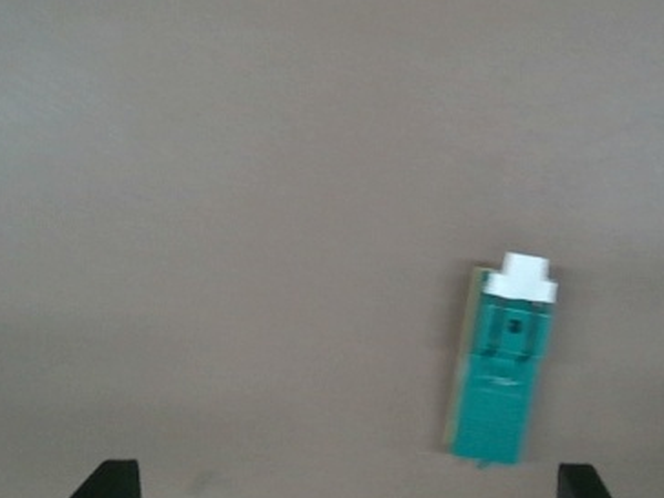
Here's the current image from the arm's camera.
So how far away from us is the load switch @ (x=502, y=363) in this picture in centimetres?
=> 43.6 cm
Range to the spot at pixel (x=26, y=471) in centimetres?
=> 49.2 cm
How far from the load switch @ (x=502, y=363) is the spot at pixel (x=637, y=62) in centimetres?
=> 22.0 cm
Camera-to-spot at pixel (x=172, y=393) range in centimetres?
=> 48.3 cm
